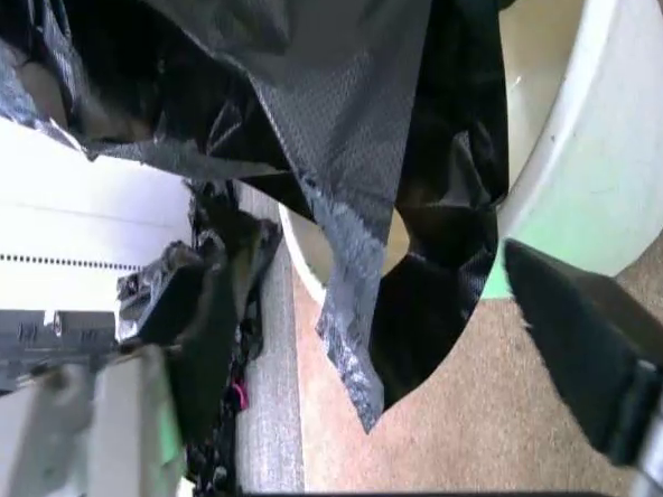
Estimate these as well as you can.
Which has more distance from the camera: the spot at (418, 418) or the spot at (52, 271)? spot at (52, 271)
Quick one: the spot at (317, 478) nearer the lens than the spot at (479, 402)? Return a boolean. false
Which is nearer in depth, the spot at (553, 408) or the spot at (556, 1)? spot at (556, 1)
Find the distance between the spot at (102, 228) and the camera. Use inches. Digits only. 47.6
